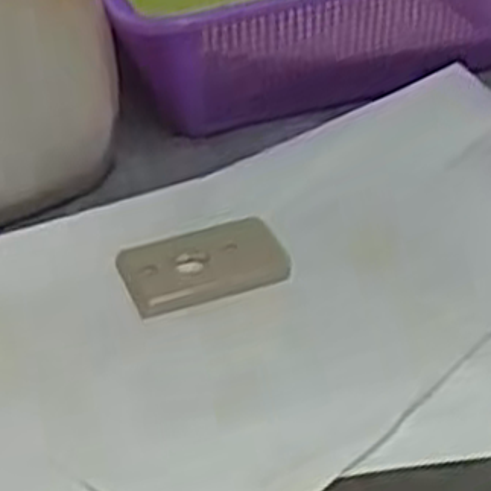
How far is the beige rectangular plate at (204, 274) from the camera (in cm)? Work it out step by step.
Edges: (125, 288), (283, 246)
Real span: about 8.0 cm
Span in pixels = sqrt((283 - 125)^2 + (288 - 246)^2) = 163 px
Focal length: about 1180 px
Depth = focal length * real span / span in pixels = 1180 * 8.0 / 163 = 57.9 cm
